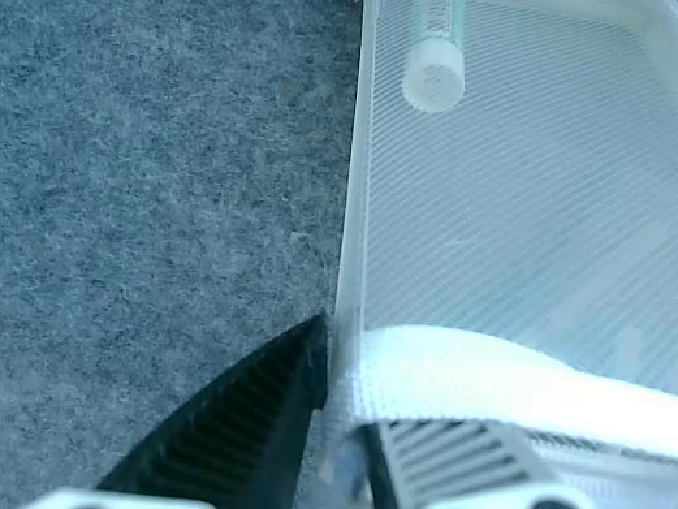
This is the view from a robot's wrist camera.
the spot at pixel (78, 371) depth (from camera):
11 inches
the spot at pixel (130, 165) distance from viewpoint:
10 inches
distance the spot at pixel (283, 26) to the spot at pixel (164, 89):
2 inches
